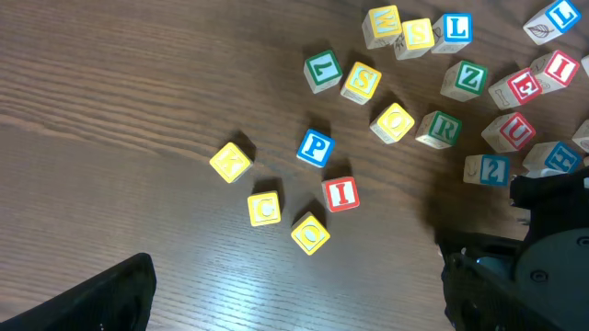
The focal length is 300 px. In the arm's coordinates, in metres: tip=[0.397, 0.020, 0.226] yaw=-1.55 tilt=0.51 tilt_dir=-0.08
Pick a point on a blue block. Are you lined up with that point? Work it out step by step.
Blue block: pixel (317, 145)
Where the gripper would land: (284, 207)
Offset right in the image ≈ 0.032 m
Offset up in the image ≈ 0.064 m
Image right, in the arm's axes = (cos(yaw), sin(yaw)) = (cos(-1.55), sin(-1.55)) = (0.021, -1.000)
Image up, in the arm's axes = (-sin(yaw), cos(yaw)) = (1.000, 0.021)
Move = offset right × image right + offset up × image up = 0.032 × (0.021, -1.000) + 0.064 × (1.000, 0.021) = (0.065, -0.031) m
Goal = tip + move = (0.397, 0.020) + (0.065, -0.031) = (0.462, -0.011) m
Length of the move = √(0.065² + (-0.031)²) = 0.072 m
Lined up (within 0.02 m)? 0.072 ≥ 0.02, so no
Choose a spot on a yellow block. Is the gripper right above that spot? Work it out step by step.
Yellow block: pixel (262, 202)
Where the gripper would land: (284, 207)
Offset right in the image ≈ -0.022 m
Offset up in the image ≈ 0.007 m
Image right, in the arm's axes = (cos(yaw), sin(yaw)) = (cos(-1.55), sin(-1.55)) = (0.021, -1.000)
Image up, in the arm's axes = (-sin(yaw), cos(yaw)) = (1.000, 0.021)
Move = offset right × image right + offset up × image up = -0.022 × (0.021, -1.000) + 0.007 × (1.000, 0.021) = (0.007, 0.022) m
Goal = tip + move = (0.397, 0.020) + (0.007, 0.022) = (0.404, 0.042) m
Length of the move = √(0.007² + 0.022²) = 0.023 m
Lined up (within 0.02 m)? 0.023 ≥ 0.02, so no
